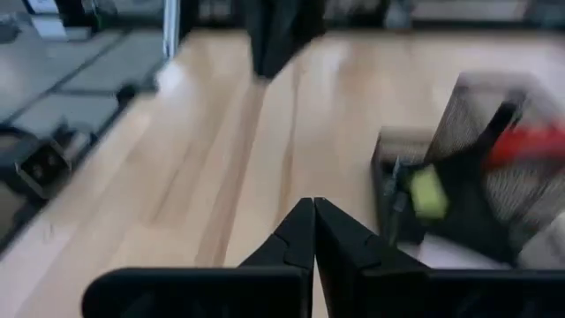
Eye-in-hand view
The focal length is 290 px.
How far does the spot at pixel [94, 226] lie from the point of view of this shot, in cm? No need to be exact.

26 cm.

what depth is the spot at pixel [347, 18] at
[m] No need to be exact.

It's roughly 0.58 m from the lens.

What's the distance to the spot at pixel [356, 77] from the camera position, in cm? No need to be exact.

Its depth is about 45 cm.

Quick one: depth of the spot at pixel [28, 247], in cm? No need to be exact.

It's 24 cm away.

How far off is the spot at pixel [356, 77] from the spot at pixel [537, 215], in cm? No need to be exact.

I'd say 30 cm.

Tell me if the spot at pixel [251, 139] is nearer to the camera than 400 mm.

yes

